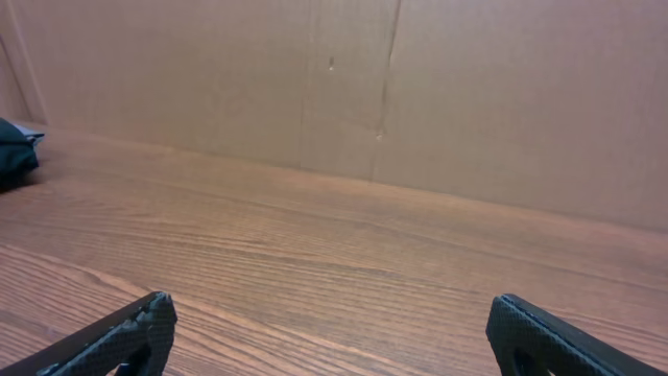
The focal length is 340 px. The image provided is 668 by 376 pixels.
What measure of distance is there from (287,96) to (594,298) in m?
0.546

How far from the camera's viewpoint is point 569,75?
19.74 inches

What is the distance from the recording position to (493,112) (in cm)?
55.0

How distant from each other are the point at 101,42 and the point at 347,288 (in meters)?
0.720

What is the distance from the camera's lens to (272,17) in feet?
1.924

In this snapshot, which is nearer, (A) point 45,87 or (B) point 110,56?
(B) point 110,56

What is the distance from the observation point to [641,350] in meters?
0.322

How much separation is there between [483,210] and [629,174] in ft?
0.738

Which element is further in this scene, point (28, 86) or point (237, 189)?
point (28, 86)

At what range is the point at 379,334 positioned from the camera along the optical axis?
32.1cm

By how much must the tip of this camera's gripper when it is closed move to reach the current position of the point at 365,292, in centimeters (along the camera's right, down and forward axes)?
(3.9, 8.2, 27.7)

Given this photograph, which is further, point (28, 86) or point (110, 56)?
point (28, 86)

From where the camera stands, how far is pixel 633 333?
1.119 feet

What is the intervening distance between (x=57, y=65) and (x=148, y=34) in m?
0.272

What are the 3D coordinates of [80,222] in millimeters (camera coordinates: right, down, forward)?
(-341, 50, 458)

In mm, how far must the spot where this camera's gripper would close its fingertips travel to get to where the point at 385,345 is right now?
248

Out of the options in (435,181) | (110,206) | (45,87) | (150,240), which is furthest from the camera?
(45,87)

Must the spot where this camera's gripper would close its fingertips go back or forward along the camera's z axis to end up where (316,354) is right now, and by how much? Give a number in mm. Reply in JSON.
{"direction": "forward", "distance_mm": 202}

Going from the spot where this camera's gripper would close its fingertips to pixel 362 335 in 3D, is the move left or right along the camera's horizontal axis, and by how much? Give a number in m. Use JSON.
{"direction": "right", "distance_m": 0.030}

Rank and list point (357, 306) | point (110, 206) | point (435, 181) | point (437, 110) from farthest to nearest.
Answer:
point (435, 181), point (437, 110), point (110, 206), point (357, 306)

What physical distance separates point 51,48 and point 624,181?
44.87 inches

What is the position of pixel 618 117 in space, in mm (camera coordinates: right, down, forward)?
(432, -104, 504)

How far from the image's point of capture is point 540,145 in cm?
54.9

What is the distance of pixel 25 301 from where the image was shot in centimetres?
33.0

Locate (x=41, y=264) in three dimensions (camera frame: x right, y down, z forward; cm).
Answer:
(-32.6, 8.8, 37.7)

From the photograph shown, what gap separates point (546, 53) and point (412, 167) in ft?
0.872

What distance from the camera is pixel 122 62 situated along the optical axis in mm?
702
